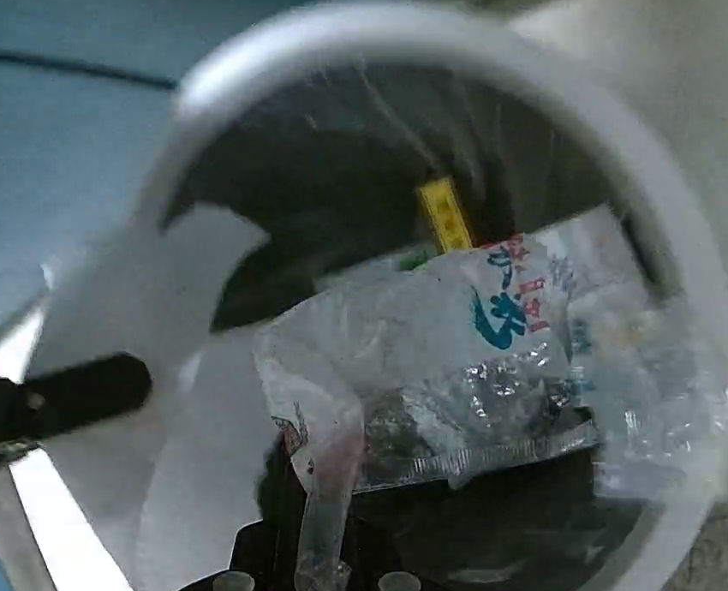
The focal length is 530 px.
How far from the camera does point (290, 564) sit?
0.281 feet

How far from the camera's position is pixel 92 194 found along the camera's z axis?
1.271 feet

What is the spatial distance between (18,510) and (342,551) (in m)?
1.19

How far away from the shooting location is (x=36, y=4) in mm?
160

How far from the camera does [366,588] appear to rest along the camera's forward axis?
0.08 meters

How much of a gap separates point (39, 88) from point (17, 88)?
0.042 ft

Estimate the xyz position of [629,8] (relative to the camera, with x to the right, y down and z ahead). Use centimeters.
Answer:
(18.2, -19.6, 28.6)

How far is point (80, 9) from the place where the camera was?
0.18 metres

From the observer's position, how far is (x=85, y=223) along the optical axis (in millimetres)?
447

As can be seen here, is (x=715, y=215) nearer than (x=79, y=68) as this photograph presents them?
No

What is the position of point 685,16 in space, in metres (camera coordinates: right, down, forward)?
(0.217, -0.190, 0.269)

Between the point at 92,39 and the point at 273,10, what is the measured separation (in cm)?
9.3

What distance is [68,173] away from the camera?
32.9 cm

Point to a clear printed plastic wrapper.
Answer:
(490, 355)

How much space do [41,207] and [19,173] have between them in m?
0.08

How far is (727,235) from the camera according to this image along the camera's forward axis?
0.28 m
